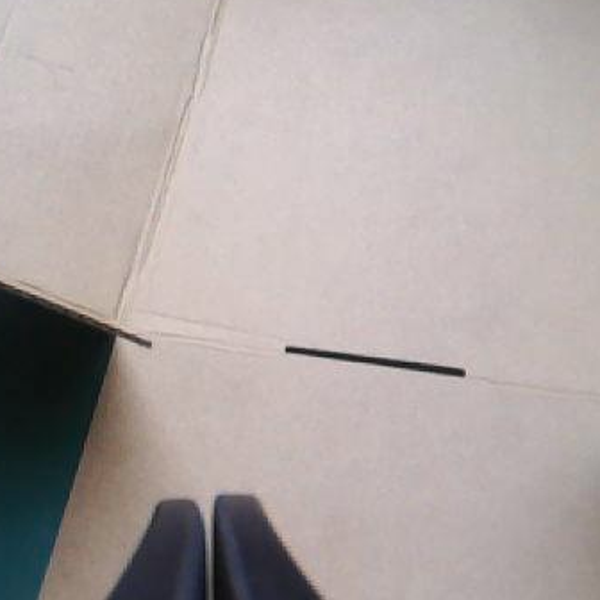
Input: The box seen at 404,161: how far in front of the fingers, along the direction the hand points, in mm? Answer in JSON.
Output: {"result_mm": 229}
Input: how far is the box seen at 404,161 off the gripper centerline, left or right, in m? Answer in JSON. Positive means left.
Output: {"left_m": -0.077}
